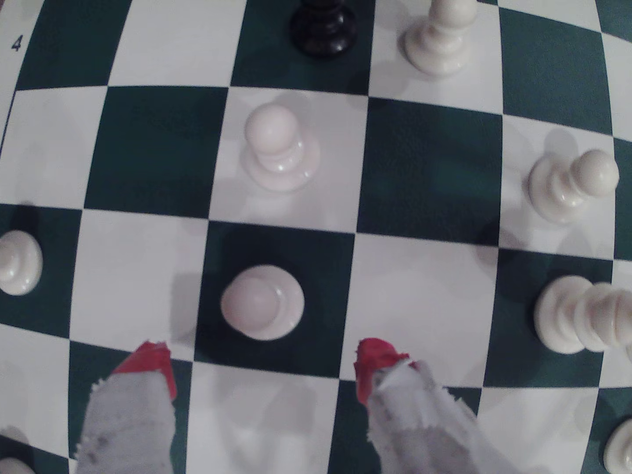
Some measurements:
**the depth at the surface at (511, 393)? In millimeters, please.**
126mm

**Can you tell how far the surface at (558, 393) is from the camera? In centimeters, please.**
12cm

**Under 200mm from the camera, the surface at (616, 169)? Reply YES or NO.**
YES

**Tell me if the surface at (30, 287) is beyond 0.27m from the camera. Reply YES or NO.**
NO

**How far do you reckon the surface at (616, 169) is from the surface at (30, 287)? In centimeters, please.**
15cm

